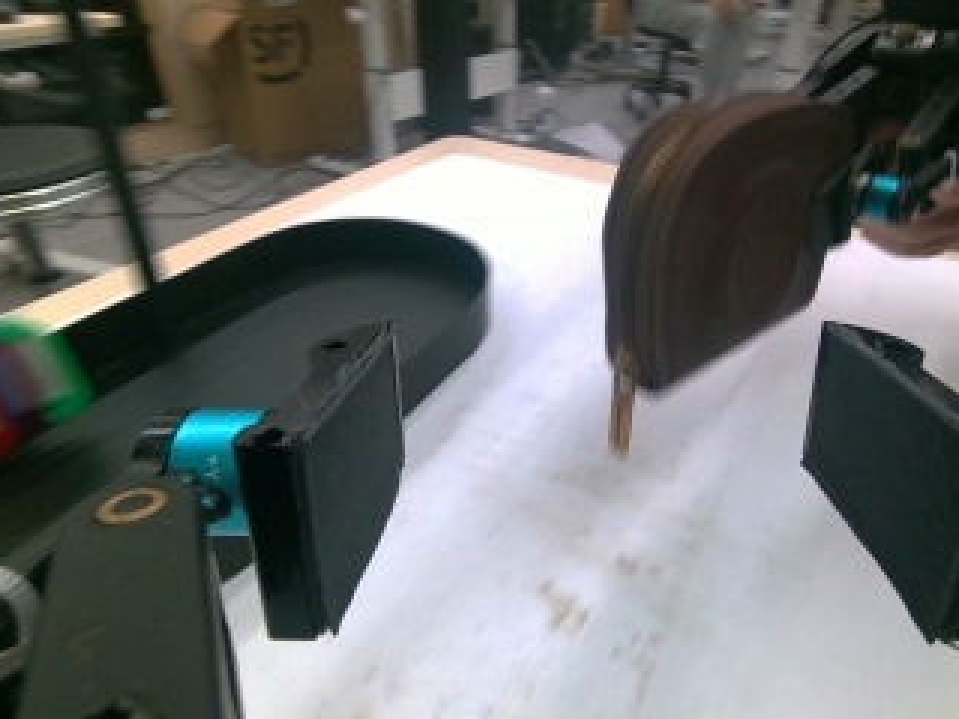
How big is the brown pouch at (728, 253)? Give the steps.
Physical span ≈ 8.0 cm
Endpoints: (728, 103), (728, 349)
Apparent span = 349 - 103 = 246 px
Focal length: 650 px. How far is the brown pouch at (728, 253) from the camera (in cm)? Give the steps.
Distance from the camera = focal length * physical span / apparent span = 650 * 8.0 / 246 = 21.1 cm
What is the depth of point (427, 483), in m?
0.272
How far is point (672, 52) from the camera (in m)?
3.389
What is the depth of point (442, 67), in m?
1.328
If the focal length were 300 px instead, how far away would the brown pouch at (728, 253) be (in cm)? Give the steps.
Distance from the camera = focal length * physical span / apparent span = 300 * 8.0 / 246 = 9.8 cm
